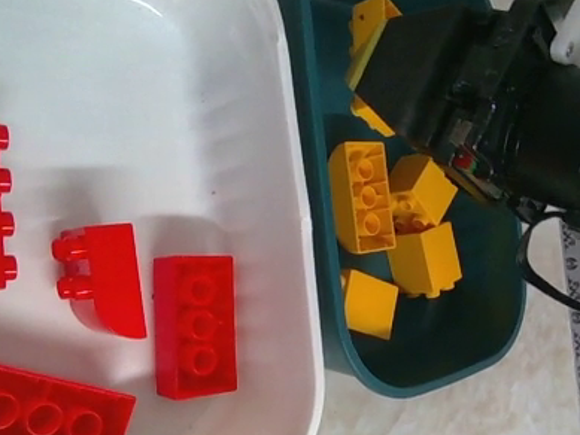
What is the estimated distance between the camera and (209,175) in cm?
29.4

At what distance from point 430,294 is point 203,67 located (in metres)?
0.19

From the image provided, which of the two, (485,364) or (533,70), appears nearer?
(533,70)

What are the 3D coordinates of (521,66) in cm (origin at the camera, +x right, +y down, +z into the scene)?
(8.7, -5.7, 21.7)

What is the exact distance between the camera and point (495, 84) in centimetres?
21.3

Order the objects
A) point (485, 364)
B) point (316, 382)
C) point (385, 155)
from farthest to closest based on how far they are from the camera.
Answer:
point (385, 155), point (485, 364), point (316, 382)

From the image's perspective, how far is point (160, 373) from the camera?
0.27 m

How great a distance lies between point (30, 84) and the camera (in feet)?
0.85

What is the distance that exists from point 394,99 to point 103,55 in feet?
0.44

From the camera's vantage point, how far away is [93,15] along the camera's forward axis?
0.28m

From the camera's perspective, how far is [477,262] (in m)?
0.38

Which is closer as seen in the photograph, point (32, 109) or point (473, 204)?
point (32, 109)

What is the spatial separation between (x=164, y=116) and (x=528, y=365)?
36.1 cm

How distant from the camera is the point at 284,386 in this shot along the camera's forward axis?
25.5 cm

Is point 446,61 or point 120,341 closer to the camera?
point 446,61

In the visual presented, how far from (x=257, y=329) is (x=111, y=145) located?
107 mm

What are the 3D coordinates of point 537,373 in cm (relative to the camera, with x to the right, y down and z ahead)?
(21.3, 13.4, 47.9)

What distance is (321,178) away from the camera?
0.878 feet

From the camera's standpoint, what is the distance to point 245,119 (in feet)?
0.92

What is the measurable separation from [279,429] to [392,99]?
0.482 ft

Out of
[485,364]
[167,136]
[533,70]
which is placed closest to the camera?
[533,70]

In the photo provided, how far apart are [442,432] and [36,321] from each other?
28.1cm

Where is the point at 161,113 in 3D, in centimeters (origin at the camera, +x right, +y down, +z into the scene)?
(-6.0, -4.9, 29.2)
